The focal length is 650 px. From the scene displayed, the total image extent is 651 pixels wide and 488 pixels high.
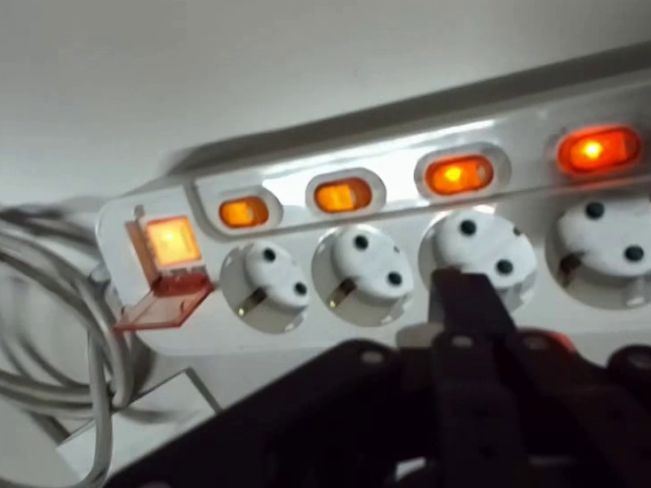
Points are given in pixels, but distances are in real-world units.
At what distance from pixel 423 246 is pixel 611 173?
0.07 metres

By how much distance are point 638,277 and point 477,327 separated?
96 mm

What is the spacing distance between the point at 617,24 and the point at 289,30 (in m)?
0.12

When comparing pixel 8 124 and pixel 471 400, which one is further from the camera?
pixel 8 124

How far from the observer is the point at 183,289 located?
0.27 m

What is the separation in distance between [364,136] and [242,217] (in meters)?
0.06

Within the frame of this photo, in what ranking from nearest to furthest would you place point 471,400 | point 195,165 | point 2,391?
point 471,400 → point 195,165 → point 2,391

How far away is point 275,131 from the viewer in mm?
269

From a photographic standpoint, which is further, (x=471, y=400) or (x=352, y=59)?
(x=352, y=59)

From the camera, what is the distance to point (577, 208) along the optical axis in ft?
0.67

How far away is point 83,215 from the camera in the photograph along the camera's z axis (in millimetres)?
332

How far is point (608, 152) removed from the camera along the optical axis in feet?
0.62

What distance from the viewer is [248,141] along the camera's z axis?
276 mm

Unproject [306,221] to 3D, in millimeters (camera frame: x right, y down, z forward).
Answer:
(-7, -8, 239)

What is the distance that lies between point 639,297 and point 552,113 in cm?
6.4

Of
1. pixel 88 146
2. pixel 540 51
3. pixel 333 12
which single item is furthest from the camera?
pixel 88 146

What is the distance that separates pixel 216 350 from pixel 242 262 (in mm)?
43

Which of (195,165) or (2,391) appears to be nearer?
(195,165)

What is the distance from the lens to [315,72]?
0.25m

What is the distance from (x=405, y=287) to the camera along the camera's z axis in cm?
23.8

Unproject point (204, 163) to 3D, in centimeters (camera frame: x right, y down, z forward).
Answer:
(-5.3, -3.6, 28.9)

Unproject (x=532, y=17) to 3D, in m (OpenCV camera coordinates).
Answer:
(0.069, -0.075, 0.214)

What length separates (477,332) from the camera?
134 mm
